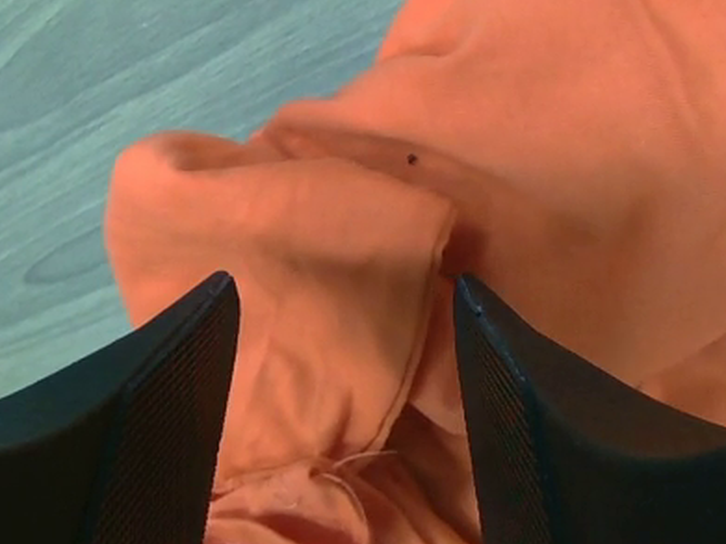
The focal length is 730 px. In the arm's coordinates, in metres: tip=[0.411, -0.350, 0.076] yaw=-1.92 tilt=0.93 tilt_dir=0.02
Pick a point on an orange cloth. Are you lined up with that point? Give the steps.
Orange cloth: pixel (667, 77)
Spot straight below the gripper: (356, 285)
Gap right in the picture ~ 0.061 m
Gap up in the picture ~ 0.041 m
Picture right, in the arm's axes = (cos(yaw), sin(yaw)) = (cos(-1.92), sin(-1.92)) = (-0.342, -0.940)
Picture up, in the arm's axes = (-sin(yaw), cos(yaw)) = (0.940, -0.342)
Move = gap right * picture right + gap up * picture up = 0.061 * (-0.342, -0.940) + 0.041 * (0.940, -0.342) = (0.018, -0.071) m
Target = tip + move = (0.411, -0.350) + (0.018, -0.071) = (0.429, -0.421) m
Length of the move = sqrt(0.018**2 + (-0.071)**2) = 0.073 m
Lined up (within 0.02 m)? 0.073 >= 0.02, so no
